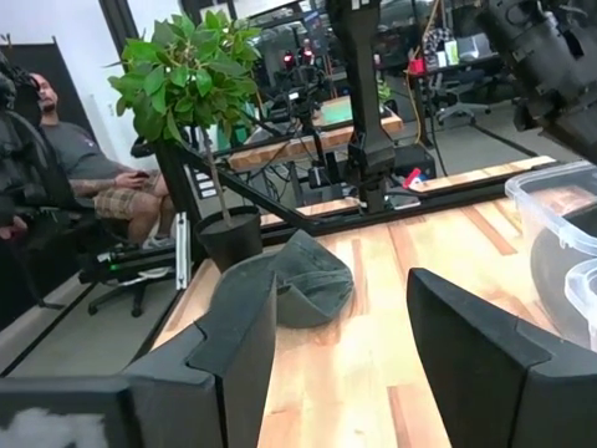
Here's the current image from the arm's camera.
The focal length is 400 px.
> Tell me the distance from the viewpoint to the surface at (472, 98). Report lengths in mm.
4716 mm
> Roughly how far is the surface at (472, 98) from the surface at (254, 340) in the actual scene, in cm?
530.2 cm
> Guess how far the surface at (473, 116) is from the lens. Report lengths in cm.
470.0 cm
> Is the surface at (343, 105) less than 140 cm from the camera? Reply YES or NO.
NO
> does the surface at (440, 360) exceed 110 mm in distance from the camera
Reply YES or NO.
NO
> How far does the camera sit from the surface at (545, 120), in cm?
40.9 cm
